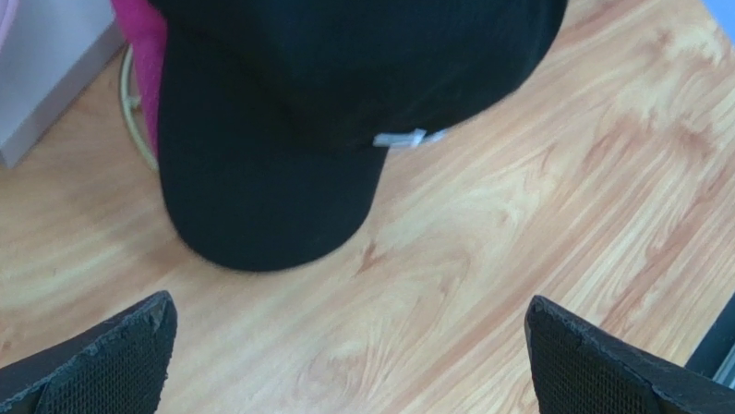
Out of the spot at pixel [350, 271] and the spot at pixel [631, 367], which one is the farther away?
the spot at pixel [350, 271]
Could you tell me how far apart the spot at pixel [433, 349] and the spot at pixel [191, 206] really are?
169 mm
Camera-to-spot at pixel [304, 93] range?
182 mm
